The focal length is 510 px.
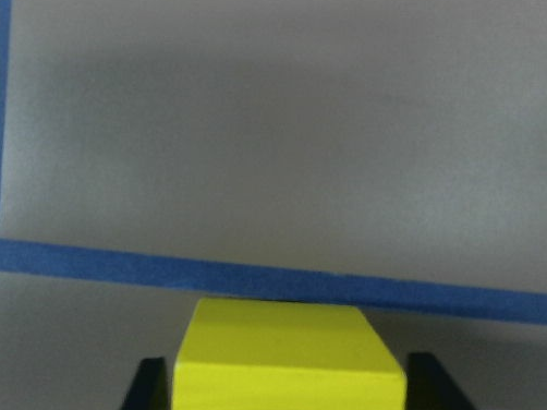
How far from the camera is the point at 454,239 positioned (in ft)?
0.526

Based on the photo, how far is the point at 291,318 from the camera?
0.463 ft

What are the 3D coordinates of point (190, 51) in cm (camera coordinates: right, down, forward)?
(-2.6, -4.7, 15.3)

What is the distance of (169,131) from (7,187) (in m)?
0.054

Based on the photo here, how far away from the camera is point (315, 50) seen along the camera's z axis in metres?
0.154

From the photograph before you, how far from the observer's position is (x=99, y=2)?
15.1 centimetres

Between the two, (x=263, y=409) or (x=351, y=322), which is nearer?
(x=263, y=409)

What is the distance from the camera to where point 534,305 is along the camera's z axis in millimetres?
163

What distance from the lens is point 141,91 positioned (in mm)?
154

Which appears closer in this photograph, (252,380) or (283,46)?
(252,380)

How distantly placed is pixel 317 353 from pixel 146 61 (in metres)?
0.099

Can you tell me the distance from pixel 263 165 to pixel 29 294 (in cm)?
8.5

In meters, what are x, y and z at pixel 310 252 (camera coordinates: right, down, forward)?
(0.011, 0.015, 0.159)

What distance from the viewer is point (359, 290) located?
0.161 m

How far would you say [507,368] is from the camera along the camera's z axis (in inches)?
6.47

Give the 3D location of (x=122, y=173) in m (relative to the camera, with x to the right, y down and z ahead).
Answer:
(-0.047, -0.010, 0.156)

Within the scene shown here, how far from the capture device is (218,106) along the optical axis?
0.155 meters

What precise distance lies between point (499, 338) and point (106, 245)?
127mm

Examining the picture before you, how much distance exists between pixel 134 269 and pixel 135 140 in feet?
0.134

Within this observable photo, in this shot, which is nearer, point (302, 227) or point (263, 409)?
point (263, 409)

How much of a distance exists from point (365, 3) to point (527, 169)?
2.79 inches
